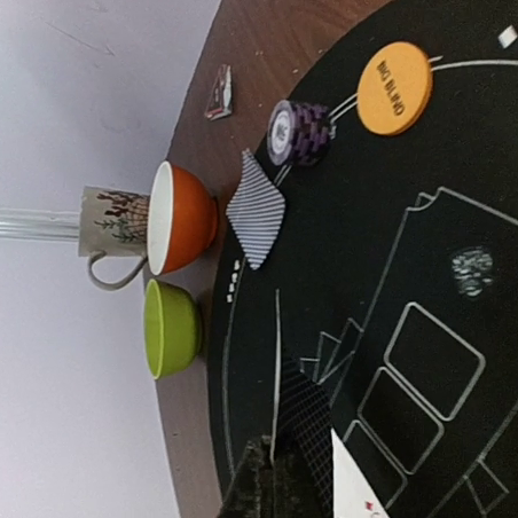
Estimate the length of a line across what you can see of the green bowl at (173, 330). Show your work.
True size ≈ 9.6 cm
Opposite edges: (173, 285), (173, 374)
Apparent size = 374 − 285 = 89 px
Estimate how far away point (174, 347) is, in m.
0.378
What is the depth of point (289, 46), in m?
0.274
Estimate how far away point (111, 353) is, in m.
0.663
